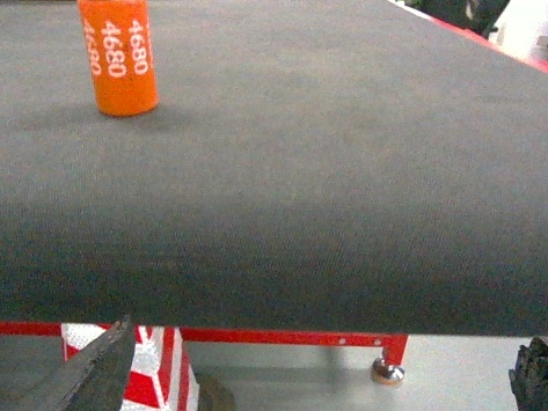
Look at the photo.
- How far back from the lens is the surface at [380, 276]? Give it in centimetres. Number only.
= 23.4
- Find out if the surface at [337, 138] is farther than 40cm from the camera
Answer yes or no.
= No.
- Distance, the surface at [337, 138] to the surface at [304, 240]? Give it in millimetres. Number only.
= 107
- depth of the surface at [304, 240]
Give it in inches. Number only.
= 9.2
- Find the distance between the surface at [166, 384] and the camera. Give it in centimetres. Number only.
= 74.0
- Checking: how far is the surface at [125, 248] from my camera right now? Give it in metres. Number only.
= 0.231
